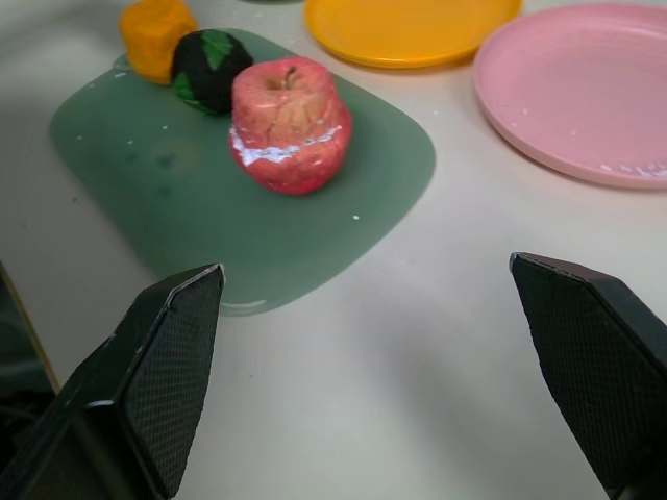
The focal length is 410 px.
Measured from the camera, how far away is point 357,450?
7.26 inches

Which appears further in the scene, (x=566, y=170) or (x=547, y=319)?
(x=566, y=170)

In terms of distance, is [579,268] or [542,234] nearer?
[579,268]

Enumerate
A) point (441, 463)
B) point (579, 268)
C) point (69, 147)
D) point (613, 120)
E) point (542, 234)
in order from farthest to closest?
point (69, 147) → point (613, 120) → point (542, 234) → point (441, 463) → point (579, 268)

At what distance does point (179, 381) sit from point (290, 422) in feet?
0.451

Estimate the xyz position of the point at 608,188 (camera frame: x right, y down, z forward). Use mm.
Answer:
(173, -38, 253)

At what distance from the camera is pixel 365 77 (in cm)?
34.4

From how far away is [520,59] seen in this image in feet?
1.067

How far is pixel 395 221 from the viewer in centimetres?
25.3

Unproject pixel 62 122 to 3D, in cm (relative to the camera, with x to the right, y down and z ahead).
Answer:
(-23.2, -11.0, 35.1)

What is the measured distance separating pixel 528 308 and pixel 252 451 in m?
0.149

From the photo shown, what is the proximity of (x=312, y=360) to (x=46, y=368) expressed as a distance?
15.0 cm

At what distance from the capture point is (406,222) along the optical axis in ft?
0.832

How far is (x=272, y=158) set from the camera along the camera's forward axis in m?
0.233

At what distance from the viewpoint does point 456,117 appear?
0.304 meters

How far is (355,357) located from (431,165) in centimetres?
14.3

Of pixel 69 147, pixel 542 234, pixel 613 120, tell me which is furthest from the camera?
pixel 69 147

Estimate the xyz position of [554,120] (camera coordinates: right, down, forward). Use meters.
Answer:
(0.158, -0.091, 0.286)

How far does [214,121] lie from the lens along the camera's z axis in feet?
1.069

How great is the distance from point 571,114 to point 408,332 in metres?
0.206

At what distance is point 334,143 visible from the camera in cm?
23.9

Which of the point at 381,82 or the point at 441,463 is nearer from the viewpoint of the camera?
the point at 441,463

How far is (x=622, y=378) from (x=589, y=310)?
12mm
